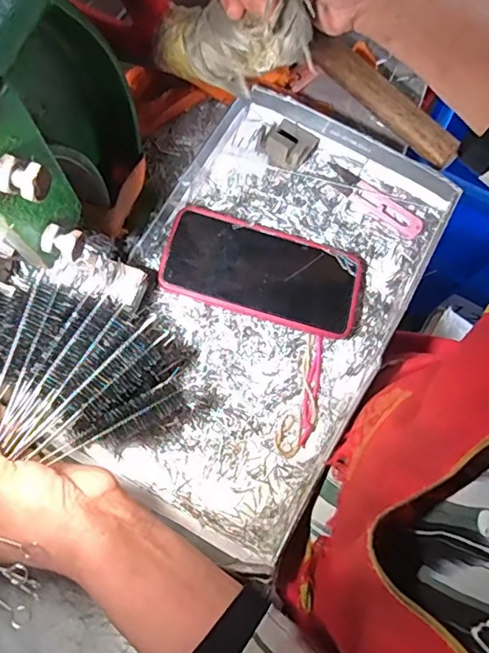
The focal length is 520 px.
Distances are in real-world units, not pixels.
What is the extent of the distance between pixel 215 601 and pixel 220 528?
90mm

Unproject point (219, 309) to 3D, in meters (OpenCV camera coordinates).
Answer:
(-0.020, -0.013, 0.423)

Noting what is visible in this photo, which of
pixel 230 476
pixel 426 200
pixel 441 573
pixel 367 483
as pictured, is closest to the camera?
pixel 441 573

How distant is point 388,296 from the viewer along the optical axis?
451 millimetres

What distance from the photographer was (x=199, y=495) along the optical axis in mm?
399

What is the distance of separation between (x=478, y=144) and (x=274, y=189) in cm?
17.3

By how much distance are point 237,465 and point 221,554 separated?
0.213ft

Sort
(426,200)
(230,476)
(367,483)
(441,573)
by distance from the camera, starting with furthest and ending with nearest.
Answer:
(426,200) → (230,476) → (367,483) → (441,573)

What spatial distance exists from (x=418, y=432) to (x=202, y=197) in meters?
0.273

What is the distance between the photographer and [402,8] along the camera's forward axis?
272 millimetres

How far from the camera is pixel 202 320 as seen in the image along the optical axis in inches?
16.49

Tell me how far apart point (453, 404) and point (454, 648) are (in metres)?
0.125

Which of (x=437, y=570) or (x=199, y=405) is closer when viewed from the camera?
(x=437, y=570)

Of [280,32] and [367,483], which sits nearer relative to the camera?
[280,32]

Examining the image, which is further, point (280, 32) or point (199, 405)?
point (199, 405)

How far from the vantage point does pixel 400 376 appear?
1.409 feet

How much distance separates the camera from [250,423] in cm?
41.5

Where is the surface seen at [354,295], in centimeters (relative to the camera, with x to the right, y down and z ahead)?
(9.2, -2.6, 43.8)

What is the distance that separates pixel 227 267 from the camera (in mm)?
421

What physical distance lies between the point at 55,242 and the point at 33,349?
98 millimetres

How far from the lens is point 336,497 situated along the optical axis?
377 millimetres

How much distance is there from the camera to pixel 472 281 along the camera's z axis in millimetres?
938

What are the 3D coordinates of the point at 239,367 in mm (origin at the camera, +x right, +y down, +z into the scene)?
(-4, 33, 424)
